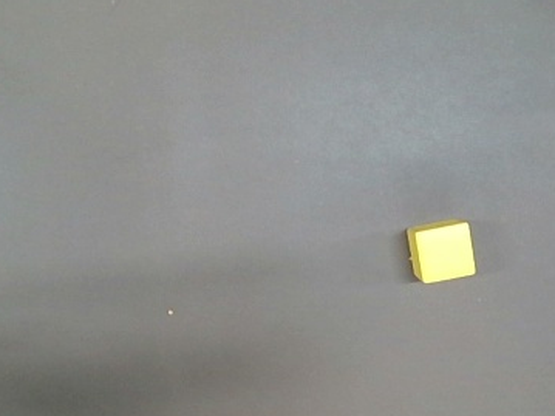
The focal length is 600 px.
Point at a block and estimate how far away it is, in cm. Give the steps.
Location: (441, 246)
Edge pixels: (412, 256), (471, 246)
Apparent span = √((471 - 412)² + (256 - 246)²) = 60 px
Actual span ≈ 5.4 cm
Distance from the camera = focal length × actual span / apparent span = 600 × 5.4 / 60 = 54.0 cm
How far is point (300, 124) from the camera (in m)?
0.569
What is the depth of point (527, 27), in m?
0.553
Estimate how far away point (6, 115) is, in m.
0.569
